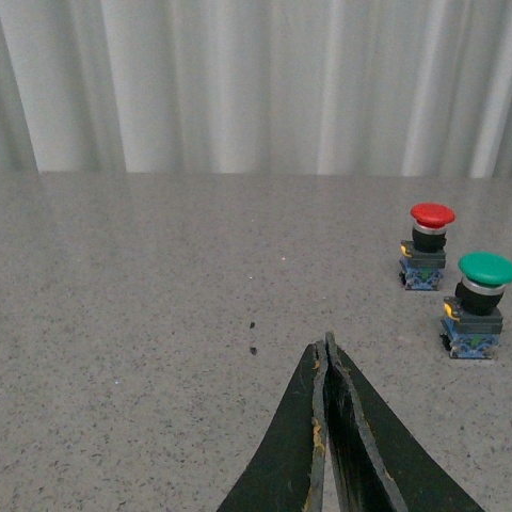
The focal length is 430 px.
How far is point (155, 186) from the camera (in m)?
0.669
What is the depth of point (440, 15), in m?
0.597
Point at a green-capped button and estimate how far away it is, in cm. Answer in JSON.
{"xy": [489, 269], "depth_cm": 29.1}
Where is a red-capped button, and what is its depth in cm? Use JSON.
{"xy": [432, 216], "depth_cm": 37.1}
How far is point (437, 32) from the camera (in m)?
0.608
